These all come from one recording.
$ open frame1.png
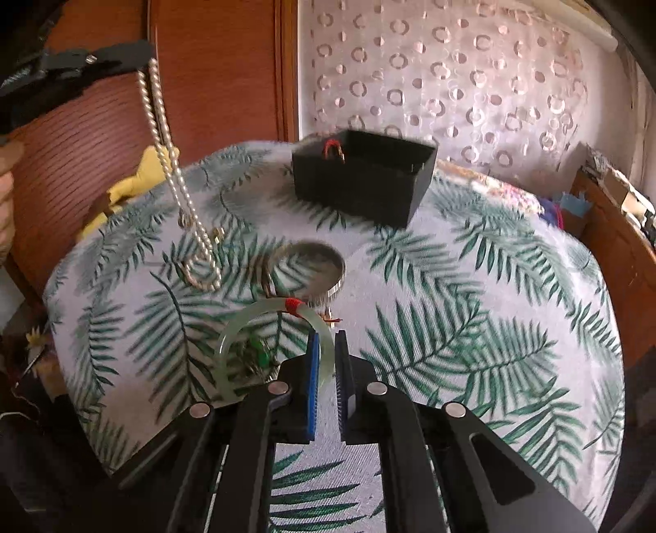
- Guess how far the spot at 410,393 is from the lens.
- 127 mm
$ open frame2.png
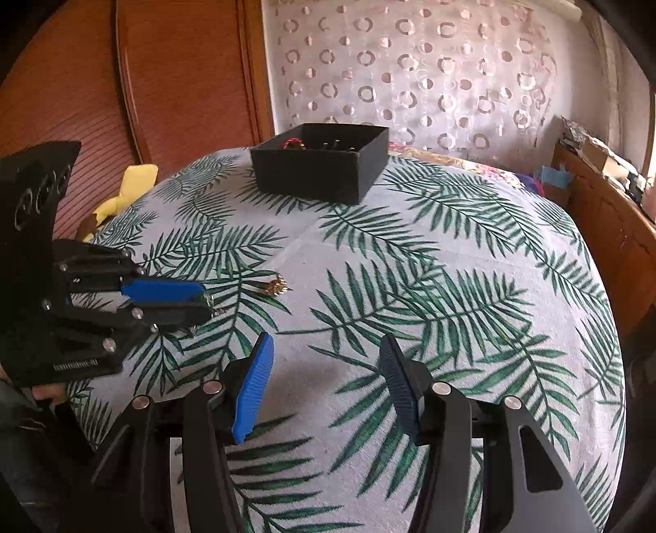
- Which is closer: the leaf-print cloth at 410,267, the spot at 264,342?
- the spot at 264,342
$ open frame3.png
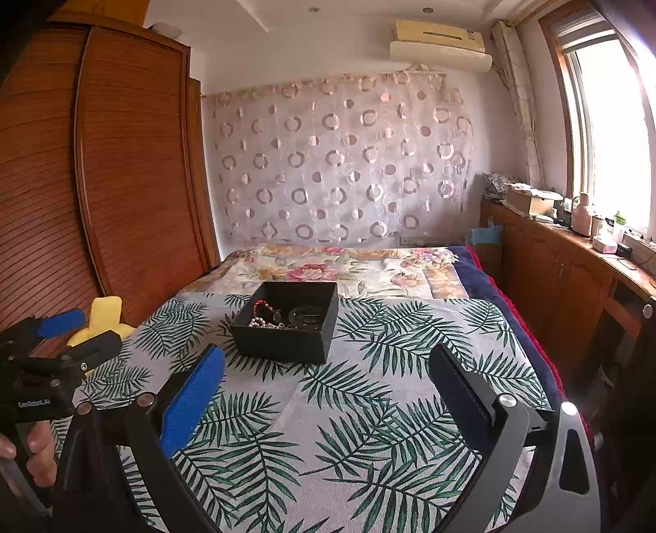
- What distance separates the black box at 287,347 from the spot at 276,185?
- 2028 mm
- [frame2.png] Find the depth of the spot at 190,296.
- 153 mm
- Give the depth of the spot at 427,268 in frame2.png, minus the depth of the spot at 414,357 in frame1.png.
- 35 mm
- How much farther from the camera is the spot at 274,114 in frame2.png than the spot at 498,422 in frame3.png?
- 1973 mm
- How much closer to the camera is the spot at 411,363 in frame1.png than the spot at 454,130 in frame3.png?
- 1508 mm
